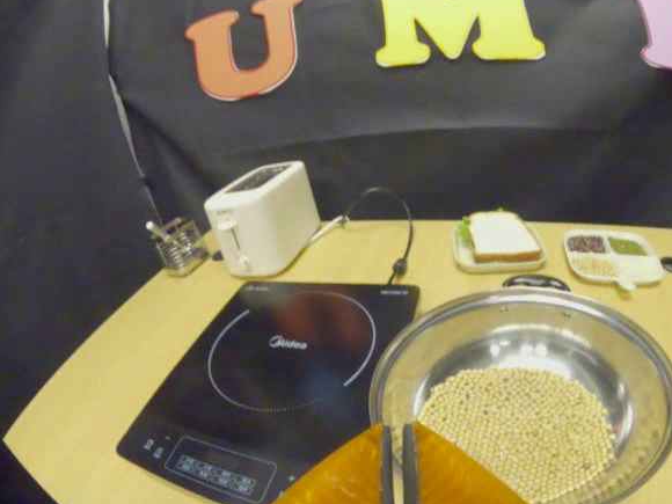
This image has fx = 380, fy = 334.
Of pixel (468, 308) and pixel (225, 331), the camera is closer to pixel (468, 308).
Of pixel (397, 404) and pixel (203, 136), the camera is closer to pixel (397, 404).
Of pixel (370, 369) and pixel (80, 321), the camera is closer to pixel (370, 369).
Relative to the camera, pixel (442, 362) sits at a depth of 35.3 cm.
